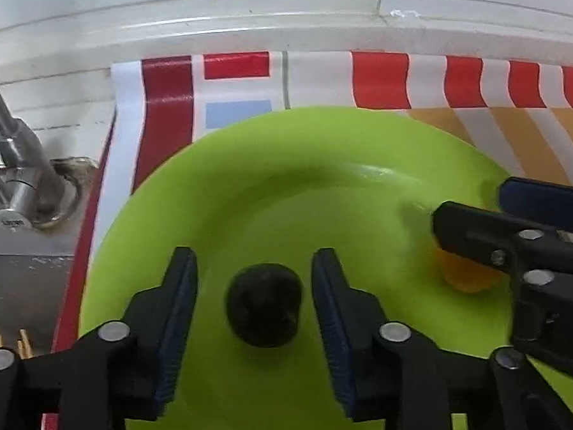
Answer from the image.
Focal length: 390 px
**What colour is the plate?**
Bright lime green

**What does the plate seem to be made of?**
It seems to be made of plastic.

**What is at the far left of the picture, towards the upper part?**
It looks like the base of a metal tap beside a sink.

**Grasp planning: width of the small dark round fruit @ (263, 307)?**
about 28 millimeters

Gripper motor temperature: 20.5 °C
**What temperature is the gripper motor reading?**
The gripper motor is reading 20.5 °C.

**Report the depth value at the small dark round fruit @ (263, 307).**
about 131 millimeters

